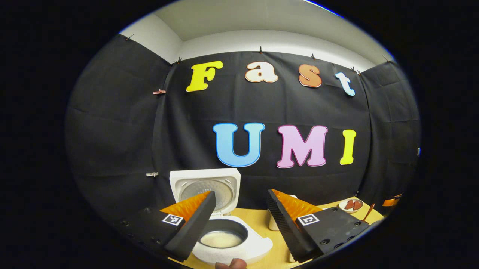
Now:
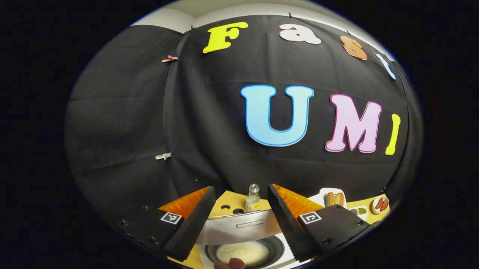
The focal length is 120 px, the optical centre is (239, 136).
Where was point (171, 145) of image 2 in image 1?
[159, 167]
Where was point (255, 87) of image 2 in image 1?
[223, 125]
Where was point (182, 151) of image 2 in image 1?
[167, 172]
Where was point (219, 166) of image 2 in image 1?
hidden
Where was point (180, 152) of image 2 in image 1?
[166, 172]
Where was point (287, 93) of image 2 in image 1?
[245, 128]
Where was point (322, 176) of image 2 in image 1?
[280, 188]
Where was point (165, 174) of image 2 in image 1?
[154, 189]
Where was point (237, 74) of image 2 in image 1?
[210, 113]
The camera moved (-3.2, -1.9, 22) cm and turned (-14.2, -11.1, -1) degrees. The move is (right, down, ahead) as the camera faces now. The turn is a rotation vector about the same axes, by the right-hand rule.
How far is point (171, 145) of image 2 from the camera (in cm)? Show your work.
In image 1: (159, 167)
Lens distortion: too large to triangulate
Depth ≈ 68.4 cm
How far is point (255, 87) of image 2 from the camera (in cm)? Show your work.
In image 1: (223, 125)
Lens distortion: too large to triangulate
Depth ≈ 49.7 cm
